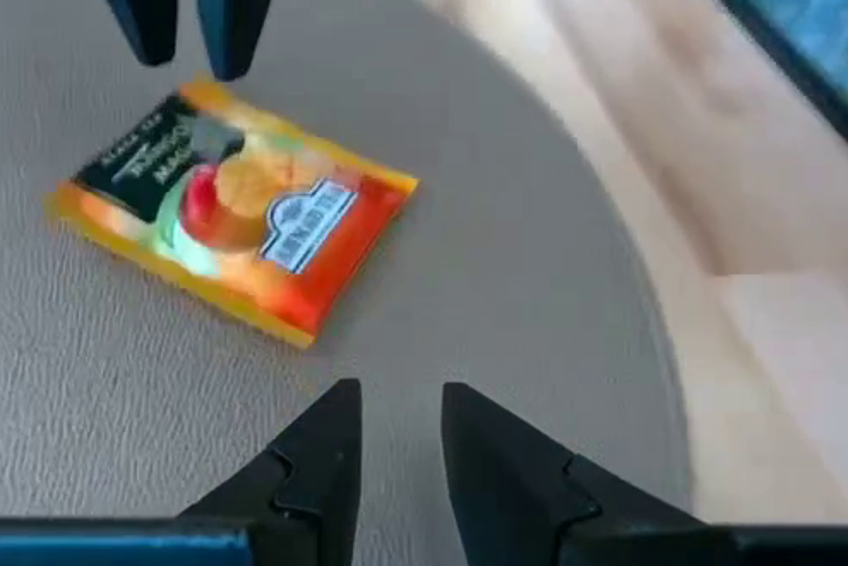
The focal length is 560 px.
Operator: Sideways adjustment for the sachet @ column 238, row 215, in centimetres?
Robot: 4.2 cm to the left
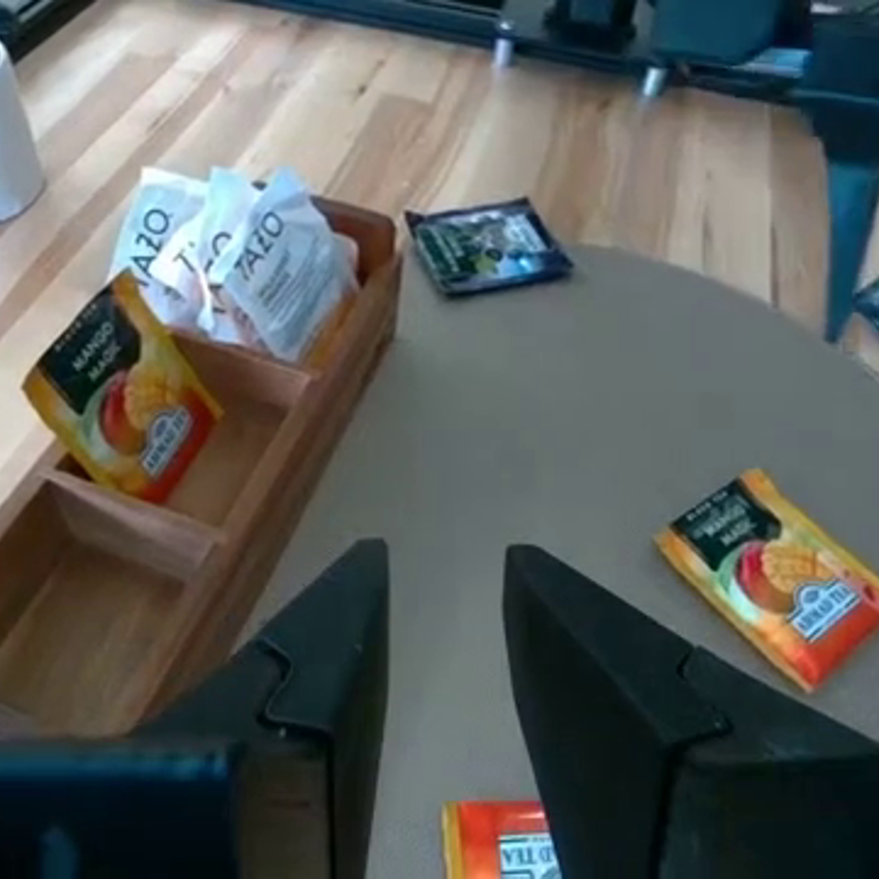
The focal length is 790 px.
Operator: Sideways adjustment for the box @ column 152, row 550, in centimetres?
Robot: 9.3 cm to the left
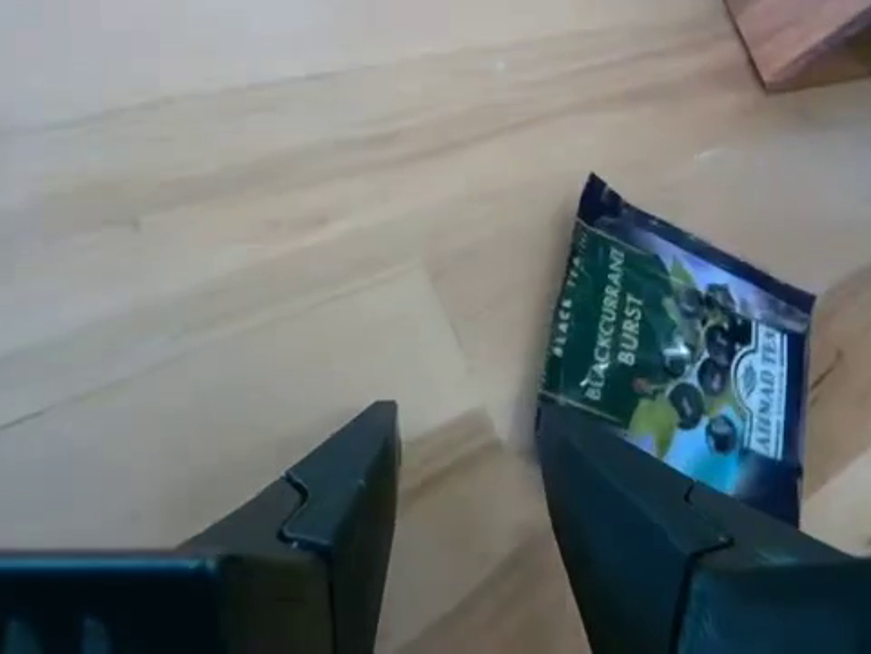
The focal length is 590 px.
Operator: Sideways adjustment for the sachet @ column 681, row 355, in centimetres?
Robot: 4.8 cm to the right
